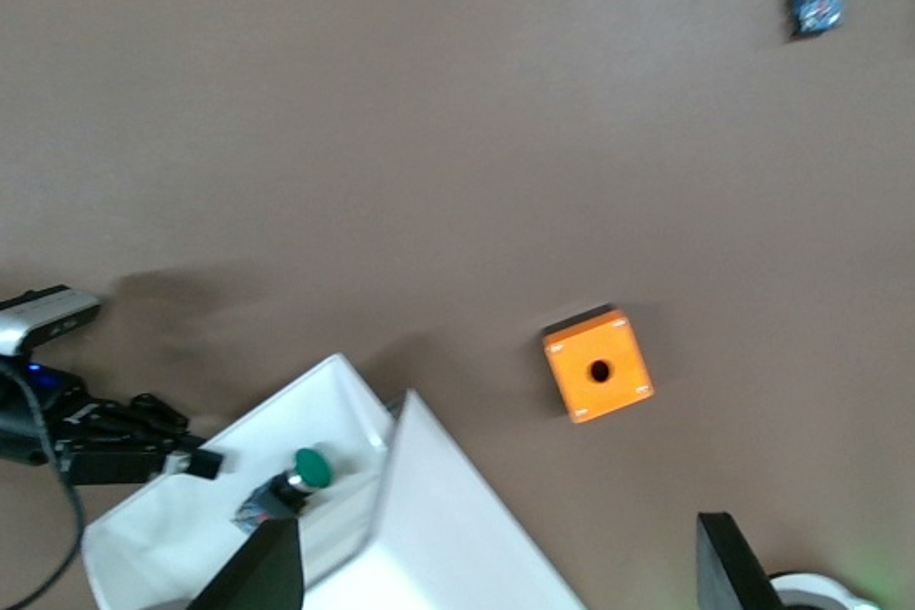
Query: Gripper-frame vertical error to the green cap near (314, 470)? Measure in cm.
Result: 14.1cm down.
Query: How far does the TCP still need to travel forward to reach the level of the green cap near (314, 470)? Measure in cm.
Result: 38.0cm.
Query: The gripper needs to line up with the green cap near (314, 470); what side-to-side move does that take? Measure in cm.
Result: 17.6cm to the left.
